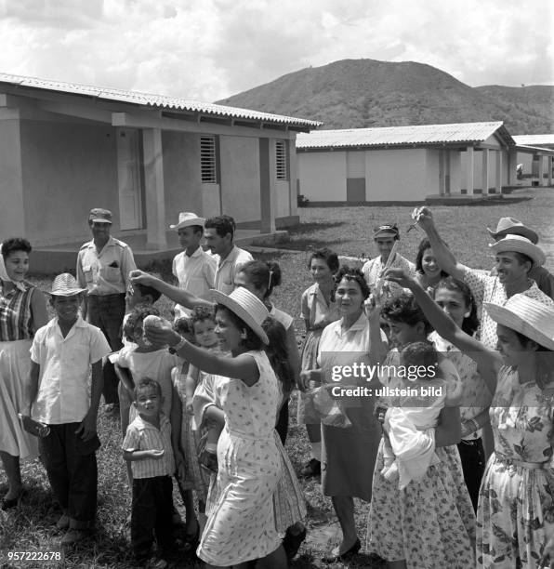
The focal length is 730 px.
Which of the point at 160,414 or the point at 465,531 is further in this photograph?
the point at 160,414

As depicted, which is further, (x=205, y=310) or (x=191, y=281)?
(x=191, y=281)

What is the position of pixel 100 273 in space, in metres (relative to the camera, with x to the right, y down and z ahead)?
(-1.53, -0.09, 6.33)

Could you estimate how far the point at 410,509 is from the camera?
3236 mm

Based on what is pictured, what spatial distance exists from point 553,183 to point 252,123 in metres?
33.2

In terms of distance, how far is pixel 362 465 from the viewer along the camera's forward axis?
12.4 ft

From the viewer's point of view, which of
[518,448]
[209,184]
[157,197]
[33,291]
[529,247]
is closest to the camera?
[518,448]

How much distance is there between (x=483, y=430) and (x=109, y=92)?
1191 cm

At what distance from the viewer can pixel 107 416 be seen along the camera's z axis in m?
5.92

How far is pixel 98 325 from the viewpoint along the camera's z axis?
21.4 feet

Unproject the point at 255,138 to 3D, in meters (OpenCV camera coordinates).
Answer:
(-0.53, -3.52, 17.50)

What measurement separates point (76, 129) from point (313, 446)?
10511 mm

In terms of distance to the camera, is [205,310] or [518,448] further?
[205,310]

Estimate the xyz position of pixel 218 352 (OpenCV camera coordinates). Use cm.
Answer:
(-31, 36, 388)

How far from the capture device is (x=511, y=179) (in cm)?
4397

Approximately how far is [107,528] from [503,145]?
38.0 meters

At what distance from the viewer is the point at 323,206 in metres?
31.7

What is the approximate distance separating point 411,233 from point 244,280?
597 inches

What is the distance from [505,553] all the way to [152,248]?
10714mm

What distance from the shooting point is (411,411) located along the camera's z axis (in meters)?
3.25

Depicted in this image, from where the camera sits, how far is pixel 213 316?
3969mm

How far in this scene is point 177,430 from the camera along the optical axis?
390 centimetres

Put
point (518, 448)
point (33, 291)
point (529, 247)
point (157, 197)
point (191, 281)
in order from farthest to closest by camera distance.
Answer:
point (157, 197)
point (191, 281)
point (33, 291)
point (529, 247)
point (518, 448)
